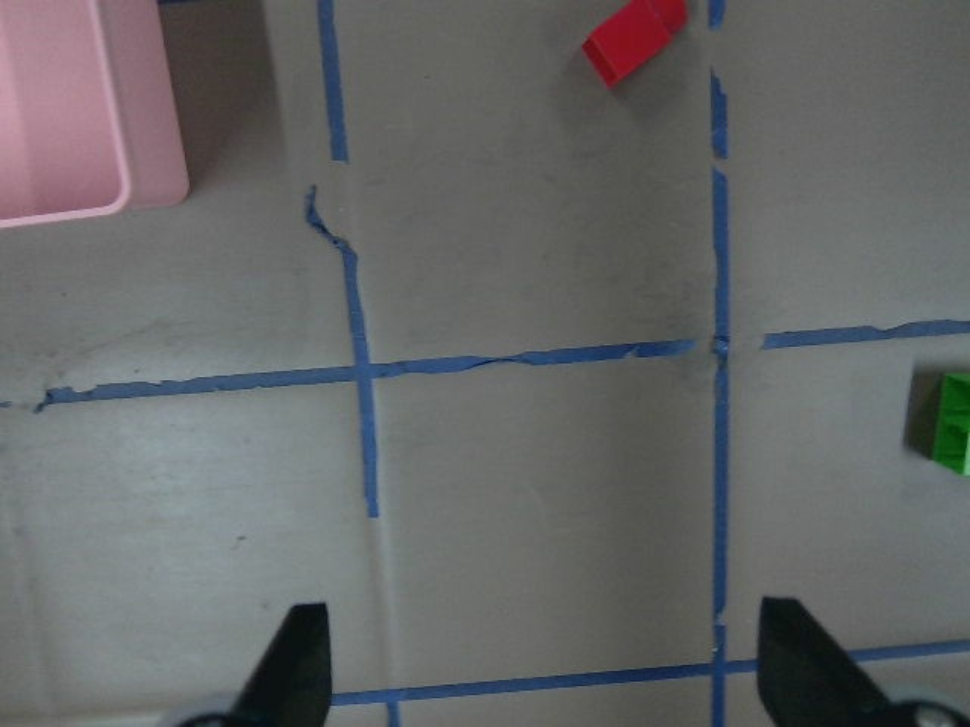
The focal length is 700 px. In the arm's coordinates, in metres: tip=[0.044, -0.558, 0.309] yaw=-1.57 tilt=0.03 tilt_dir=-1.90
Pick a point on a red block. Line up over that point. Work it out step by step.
Red block: pixel (644, 26)
Going straight down, the gripper lands at: (494, 394)
Error right in the image: about 0.088 m
Error up in the image: about 0.217 m
Image right, in the arm's axes = (cos(yaw), sin(yaw)) = (cos(-1.57), sin(-1.57)) = (0.001, -1.000)
Image up, in the arm's axes = (-sin(yaw), cos(yaw)) = (1.000, 0.001)
Move = error right * image right + error up * image up = 0.088 * (0.001, -1.000) + 0.217 * (1.000, 0.001) = (0.217, -0.088) m
New position = tip + move = (0.044, -0.558) + (0.217, -0.088) = (0.261, -0.646) m
Length of the move = sqrt(0.217^2 + (-0.088)^2) = 0.234 m
Already lined up (within 0.02 m)? 0.234 >= 0.02, so no
